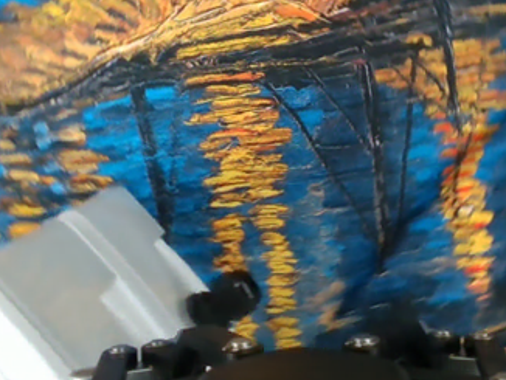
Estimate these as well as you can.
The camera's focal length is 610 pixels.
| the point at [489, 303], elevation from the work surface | 0 mm. |
